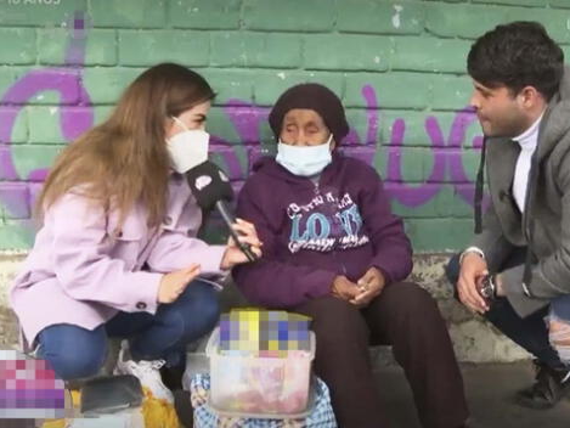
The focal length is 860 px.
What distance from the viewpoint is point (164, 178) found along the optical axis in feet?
9.68

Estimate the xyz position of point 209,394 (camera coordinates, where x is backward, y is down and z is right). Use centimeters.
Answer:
(-273, 57, -24)

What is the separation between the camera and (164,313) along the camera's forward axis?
10.0 feet

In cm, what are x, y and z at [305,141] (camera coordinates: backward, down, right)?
(-324, -27, 8)

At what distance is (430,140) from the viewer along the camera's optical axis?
3690 mm

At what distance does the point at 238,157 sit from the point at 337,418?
50.1 inches

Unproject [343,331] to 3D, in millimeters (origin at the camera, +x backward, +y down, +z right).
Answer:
(-2816, 385, 192)

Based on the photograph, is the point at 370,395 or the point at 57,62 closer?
the point at 370,395

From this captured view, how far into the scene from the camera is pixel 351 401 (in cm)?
276

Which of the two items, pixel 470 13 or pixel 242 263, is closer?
pixel 242 263

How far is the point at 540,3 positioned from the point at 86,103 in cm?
195

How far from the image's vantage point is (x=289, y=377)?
2624 millimetres

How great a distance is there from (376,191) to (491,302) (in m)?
0.61

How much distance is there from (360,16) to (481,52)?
86 cm

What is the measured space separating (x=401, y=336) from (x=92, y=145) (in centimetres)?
124

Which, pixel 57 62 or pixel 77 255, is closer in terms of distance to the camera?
pixel 77 255

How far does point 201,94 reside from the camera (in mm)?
3052

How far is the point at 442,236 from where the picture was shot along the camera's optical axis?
12.4 ft

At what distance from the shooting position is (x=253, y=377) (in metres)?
2.62

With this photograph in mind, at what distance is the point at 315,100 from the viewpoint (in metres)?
3.23

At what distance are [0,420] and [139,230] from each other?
0.79m
